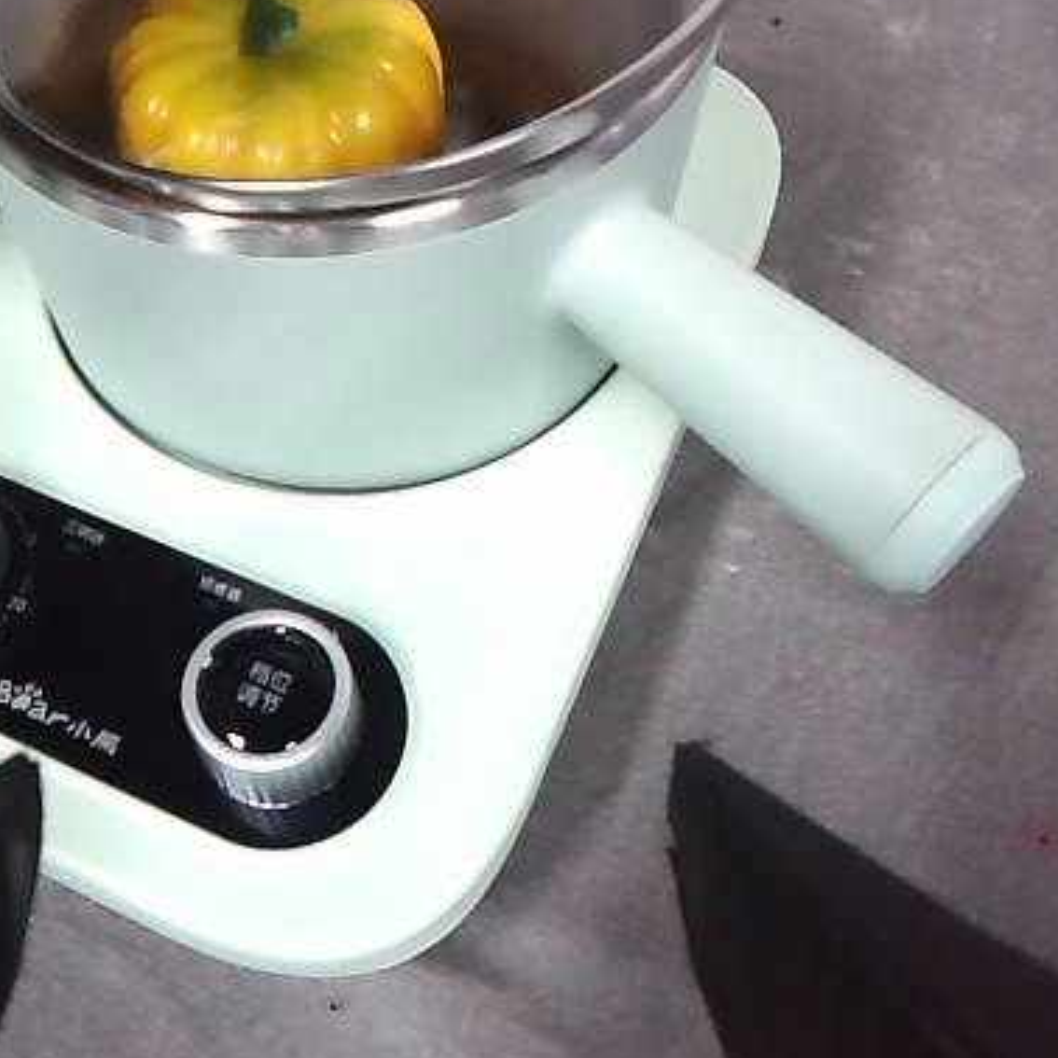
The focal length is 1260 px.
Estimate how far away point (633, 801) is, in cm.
29.7
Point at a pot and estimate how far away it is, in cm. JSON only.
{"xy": [387, 326], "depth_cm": 23.0}
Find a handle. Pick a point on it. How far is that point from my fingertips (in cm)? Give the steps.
Where the fingertips would meet: pixel (359, 791), depth ≈ 12.3 cm
Handle: pixel (877, 463), depth ≈ 20.0 cm
Forward = object depth - fingertip depth = 20.0 - 12.3 = 7.7 cm
Right of the fingertips ≈ 8.2 cm
Down from the fingertips ≈ -3.4 cm
Straight-line distance = sqrt(forward^2 + right^2 + down^2) = sqrt(7.7^2 + 8.2^2 + (-3.4)^2) = 11.8 cm
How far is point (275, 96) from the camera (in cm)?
27.8
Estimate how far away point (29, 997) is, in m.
0.28
